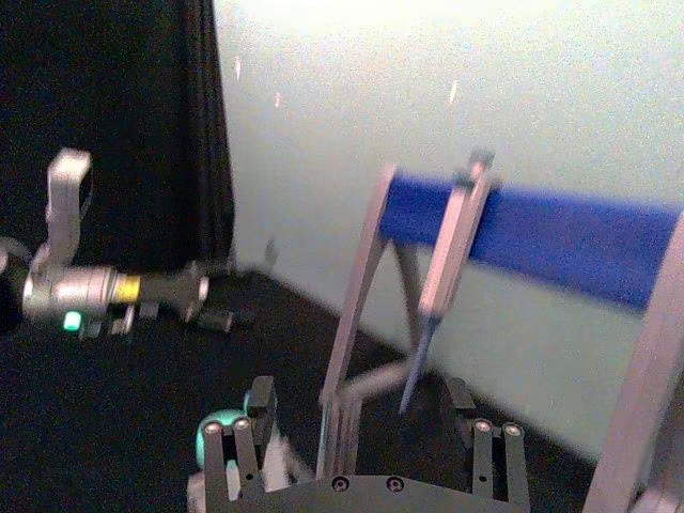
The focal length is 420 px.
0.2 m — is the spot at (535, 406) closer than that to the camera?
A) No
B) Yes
A)
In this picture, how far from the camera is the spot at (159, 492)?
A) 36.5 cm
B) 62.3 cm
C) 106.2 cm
A)
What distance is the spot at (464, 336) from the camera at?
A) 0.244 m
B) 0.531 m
B)
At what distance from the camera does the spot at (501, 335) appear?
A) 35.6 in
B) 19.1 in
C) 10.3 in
B)
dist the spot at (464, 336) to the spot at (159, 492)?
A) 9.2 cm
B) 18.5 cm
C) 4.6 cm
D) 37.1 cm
D)
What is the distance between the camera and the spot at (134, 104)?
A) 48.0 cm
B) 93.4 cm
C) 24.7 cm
B)
